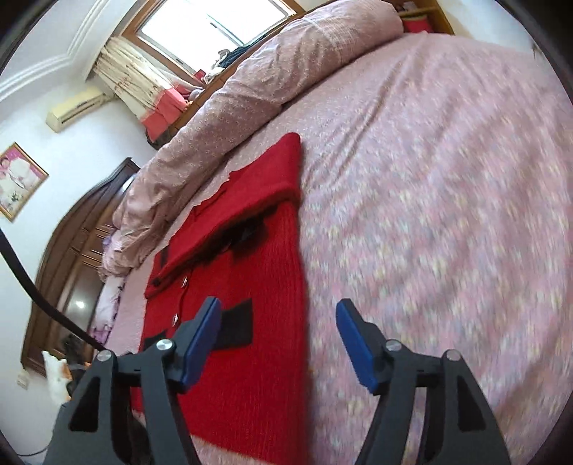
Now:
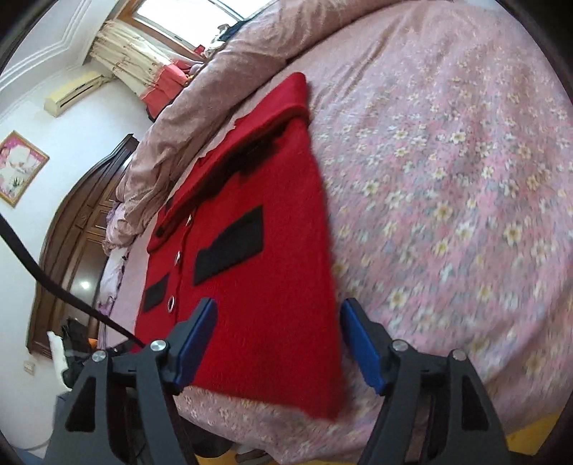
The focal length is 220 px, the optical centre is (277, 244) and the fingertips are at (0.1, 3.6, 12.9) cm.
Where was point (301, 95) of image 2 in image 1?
[293, 169]
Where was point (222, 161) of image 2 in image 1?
[215, 233]
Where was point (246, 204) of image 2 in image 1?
[237, 290]
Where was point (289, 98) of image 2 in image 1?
[280, 173]
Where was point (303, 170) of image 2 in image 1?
[289, 271]
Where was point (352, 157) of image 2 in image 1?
[336, 270]
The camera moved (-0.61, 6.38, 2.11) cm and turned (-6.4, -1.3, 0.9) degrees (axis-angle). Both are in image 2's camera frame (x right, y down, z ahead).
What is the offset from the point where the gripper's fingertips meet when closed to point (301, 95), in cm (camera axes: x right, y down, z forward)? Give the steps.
Match in image 1: (293, 169)
Lens distortion: too large to triangulate
Estimated depth: about 23.1 cm
Right of the camera: about 3.1 cm
Down from the camera: about -18.9 cm
From the fingertips = (right, down, depth) - fingertips = (3.1, -18.9, 23.1) - (0.1, 3.6, 12.9) = (3.0, -22.5, 10.2) cm
Is that point where the fingertips would close? no
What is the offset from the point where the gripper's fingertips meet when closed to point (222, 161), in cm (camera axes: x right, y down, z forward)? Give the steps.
Match in image 1: (215, 233)
Lens distortion: too large to triangulate
Estimated depth: about 26.9 cm
Right of the camera: about -7.1 cm
Down from the camera: about -11.0 cm
From the fingertips = (right, down, depth) - fingertips = (-7.1, -11.0, 26.9) - (0.1, 3.6, 12.9) = (-7.2, -14.6, 14.0) cm
Is that point where the fingertips would close? no
